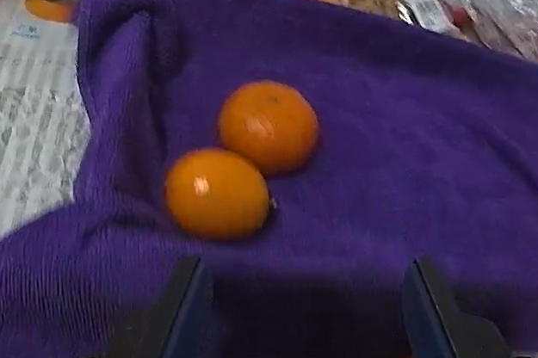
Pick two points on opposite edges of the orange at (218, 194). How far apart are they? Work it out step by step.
Real span ≈ 3.7 cm
Edges: (163, 194), (269, 194)
Span in pixels = 269 - 163 = 106 px
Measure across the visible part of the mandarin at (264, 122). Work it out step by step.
Real span ≈ 4.3 cm
Edges: (228, 97), (312, 154)
Span in pixels = sqrt((312 - 228)^2 + (154 - 97)^2) = 102 px
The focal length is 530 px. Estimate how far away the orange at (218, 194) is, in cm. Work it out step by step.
Distance from the camera = focal length * real span / span in pixels = 530 * 3.7 / 106 = 18.5 cm
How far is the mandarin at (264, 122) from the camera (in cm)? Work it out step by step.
Distance from the camera = focal length * real span / span in pixels = 530 * 4.3 / 102 = 22.3 cm
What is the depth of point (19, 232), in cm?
13.0
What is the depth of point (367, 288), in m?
0.155
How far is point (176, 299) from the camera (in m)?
0.097
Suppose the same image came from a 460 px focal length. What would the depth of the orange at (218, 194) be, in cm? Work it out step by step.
Distance from the camera = focal length * real span / span in pixels = 460 * 3.7 / 106 = 16.1 cm
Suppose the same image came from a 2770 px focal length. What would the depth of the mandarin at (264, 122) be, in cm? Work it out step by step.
Distance from the camera = focal length * real span / span in pixels = 2770 * 4.3 / 102 = 116.8 cm
